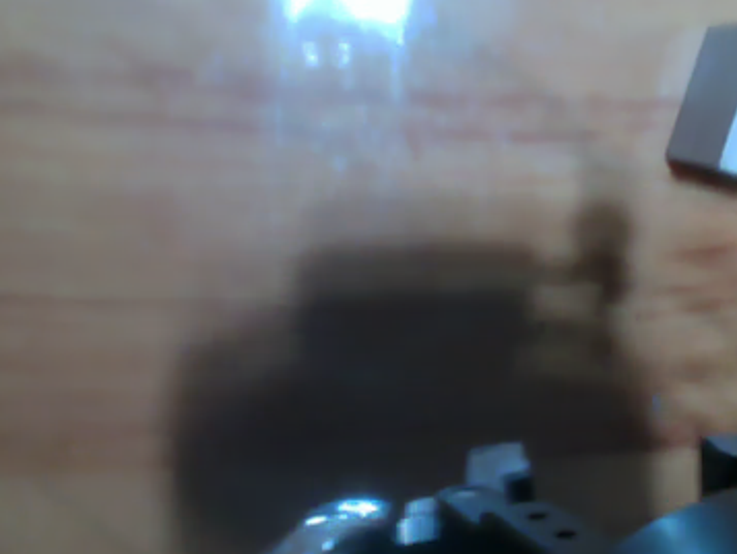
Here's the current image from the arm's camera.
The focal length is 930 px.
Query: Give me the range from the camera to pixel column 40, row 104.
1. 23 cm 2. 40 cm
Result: 2.
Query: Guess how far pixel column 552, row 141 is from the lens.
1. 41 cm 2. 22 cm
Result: 1.
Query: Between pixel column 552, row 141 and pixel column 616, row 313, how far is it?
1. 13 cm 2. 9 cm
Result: 2.
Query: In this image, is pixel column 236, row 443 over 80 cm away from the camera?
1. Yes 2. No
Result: 2.
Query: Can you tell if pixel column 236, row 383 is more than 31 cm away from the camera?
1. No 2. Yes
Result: 2.
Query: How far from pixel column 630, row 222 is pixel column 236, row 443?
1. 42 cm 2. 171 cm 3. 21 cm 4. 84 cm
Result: 3.
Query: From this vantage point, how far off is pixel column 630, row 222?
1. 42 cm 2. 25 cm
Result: 1.
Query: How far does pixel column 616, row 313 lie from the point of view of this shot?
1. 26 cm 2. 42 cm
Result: 2.
